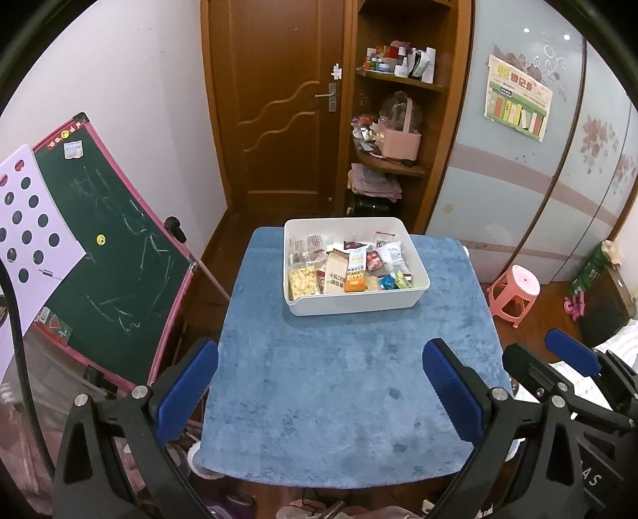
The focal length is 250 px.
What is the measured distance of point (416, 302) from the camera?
1.864 ft

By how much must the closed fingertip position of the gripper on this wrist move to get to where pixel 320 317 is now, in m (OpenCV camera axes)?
(0.008, 0.071, 0.412)

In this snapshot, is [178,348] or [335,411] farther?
[178,348]

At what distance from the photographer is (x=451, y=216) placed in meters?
1.10

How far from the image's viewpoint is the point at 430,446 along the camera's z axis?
34.1 cm

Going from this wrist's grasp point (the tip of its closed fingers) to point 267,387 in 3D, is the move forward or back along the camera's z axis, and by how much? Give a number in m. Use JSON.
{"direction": "forward", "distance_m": 0.303}

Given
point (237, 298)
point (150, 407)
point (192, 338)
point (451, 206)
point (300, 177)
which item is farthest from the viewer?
point (300, 177)

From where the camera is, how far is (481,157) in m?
0.83

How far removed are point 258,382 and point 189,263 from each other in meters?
0.56

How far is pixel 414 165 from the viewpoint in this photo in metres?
1.04

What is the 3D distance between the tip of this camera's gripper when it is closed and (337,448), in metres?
0.36

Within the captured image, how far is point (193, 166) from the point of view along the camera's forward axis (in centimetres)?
123.9

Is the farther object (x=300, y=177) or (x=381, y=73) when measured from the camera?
(x=300, y=177)

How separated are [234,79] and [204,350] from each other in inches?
65.88

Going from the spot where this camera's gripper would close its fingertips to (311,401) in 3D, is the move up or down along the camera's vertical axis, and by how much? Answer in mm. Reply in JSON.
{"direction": "down", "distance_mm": 212}

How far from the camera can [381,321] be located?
53.5 cm

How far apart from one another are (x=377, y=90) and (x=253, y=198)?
3.966 ft

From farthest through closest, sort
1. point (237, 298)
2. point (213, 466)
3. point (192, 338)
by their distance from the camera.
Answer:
point (192, 338) > point (237, 298) > point (213, 466)

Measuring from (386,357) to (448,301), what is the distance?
23.8 centimetres

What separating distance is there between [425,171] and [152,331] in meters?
1.24

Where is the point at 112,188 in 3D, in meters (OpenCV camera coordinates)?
(-0.600, -0.241, 0.503)

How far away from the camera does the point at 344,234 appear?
677mm

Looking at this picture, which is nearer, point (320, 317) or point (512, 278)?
point (320, 317)

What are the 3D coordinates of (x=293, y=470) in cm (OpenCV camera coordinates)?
(-4.1, 35.1, 32.5)

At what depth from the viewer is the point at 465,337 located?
1.631ft

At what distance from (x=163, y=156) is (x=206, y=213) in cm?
60.4

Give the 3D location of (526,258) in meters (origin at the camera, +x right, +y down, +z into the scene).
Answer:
(1.481, -0.090, 1.256)
